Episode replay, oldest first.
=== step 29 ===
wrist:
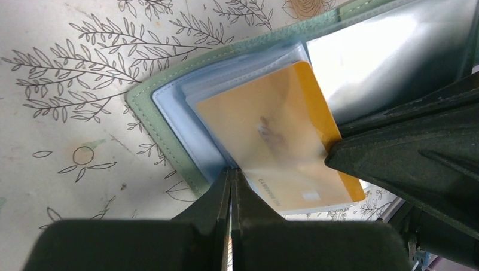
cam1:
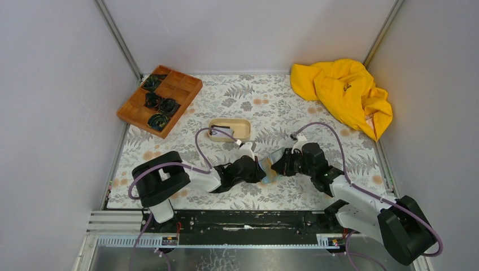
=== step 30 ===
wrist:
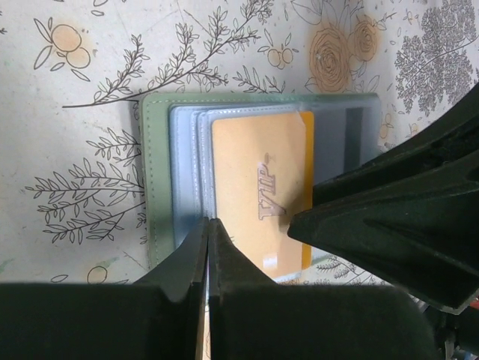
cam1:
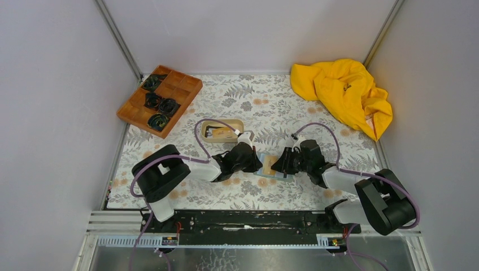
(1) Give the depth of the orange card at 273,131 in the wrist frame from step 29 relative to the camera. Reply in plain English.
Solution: The range from the camera to the orange card at 273,131 in the wrist frame from step 29 is 113 mm.
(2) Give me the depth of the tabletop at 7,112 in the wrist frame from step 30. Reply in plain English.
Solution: The tabletop at 7,112 in the wrist frame from step 30 has a depth from the camera of 105 mm.
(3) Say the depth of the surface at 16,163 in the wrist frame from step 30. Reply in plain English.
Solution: The photo places the surface at 16,163 in the wrist frame from step 30 at a depth of 108 mm.
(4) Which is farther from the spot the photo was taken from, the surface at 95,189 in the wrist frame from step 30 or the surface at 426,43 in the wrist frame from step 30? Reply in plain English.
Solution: Between the surface at 95,189 in the wrist frame from step 30 and the surface at 426,43 in the wrist frame from step 30, the object deeper in the scene is the surface at 426,43 in the wrist frame from step 30.
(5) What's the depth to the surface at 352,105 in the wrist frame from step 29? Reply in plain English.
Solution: From where the picture was taken, the surface at 352,105 in the wrist frame from step 29 is about 113 mm away.
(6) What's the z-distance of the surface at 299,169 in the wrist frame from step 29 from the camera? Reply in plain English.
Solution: From where the picture was taken, the surface at 299,169 in the wrist frame from step 29 is about 124 mm away.
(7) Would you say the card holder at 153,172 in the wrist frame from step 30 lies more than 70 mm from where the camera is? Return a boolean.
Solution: true
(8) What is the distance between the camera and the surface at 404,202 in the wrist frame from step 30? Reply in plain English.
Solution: In camera coordinates, the surface at 404,202 in the wrist frame from step 30 has a depth of 141 mm.
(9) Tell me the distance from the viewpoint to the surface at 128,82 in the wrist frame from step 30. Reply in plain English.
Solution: In camera coordinates, the surface at 128,82 in the wrist frame from step 30 has a depth of 130 mm.
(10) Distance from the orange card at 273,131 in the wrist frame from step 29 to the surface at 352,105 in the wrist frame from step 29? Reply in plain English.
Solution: The distance separating the surface at 352,105 in the wrist frame from step 29 and the orange card at 273,131 in the wrist frame from step 29 is roughly 36 mm.
